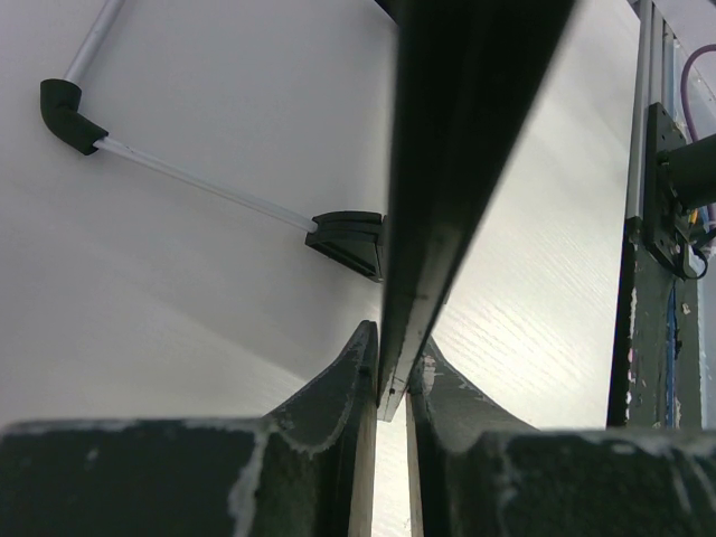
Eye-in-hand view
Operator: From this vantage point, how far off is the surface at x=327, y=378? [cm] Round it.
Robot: about 10 centimeters
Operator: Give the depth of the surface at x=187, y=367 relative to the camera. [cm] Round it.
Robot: about 17 centimeters
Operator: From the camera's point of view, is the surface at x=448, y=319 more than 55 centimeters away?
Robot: no
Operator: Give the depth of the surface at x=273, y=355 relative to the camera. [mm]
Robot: about 190 millimeters
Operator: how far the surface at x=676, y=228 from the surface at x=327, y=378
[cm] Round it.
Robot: about 45 centimeters
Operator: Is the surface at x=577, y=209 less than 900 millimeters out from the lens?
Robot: yes
